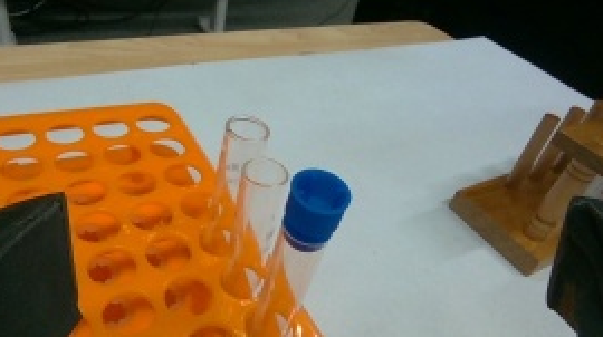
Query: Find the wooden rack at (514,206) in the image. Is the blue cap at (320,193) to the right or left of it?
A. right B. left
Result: B
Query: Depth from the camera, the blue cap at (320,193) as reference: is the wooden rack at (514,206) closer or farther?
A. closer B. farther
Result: B
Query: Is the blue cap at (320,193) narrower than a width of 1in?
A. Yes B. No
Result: A
